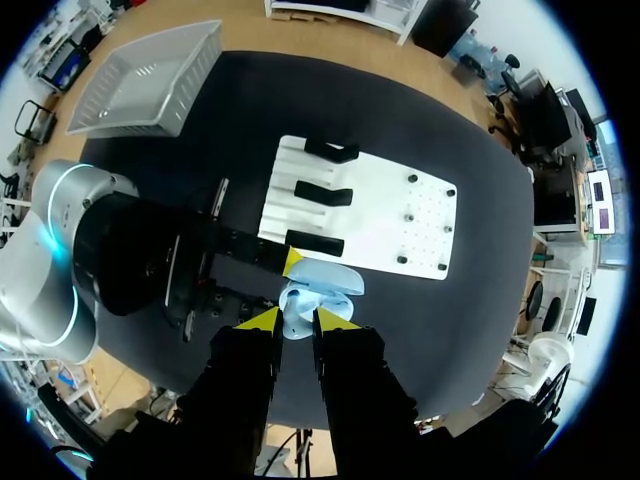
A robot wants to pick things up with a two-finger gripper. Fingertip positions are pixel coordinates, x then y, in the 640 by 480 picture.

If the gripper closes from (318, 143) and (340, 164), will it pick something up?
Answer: No

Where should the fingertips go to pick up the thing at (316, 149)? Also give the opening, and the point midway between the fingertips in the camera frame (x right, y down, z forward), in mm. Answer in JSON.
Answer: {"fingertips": [[326, 167], [331, 141]], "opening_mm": 41, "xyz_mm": [30, -106, 267]}

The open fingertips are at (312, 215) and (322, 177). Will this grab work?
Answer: Yes

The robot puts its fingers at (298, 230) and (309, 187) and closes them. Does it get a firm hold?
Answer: No

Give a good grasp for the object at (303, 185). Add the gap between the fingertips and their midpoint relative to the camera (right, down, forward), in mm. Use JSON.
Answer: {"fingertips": [[317, 212], [324, 181]], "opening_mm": 41, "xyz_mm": [18, -47, 265]}

